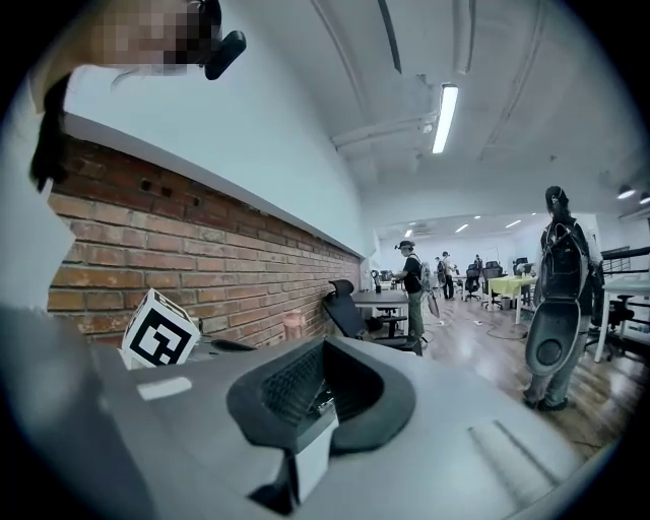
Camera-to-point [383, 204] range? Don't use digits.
One hundred twenty-five inches.
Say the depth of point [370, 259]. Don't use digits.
One hundred twenty-seven inches.
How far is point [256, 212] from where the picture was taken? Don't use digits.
Thirty inches.
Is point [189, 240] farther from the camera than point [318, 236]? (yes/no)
No.
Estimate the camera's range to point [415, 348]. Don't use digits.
Thirty-eight inches.
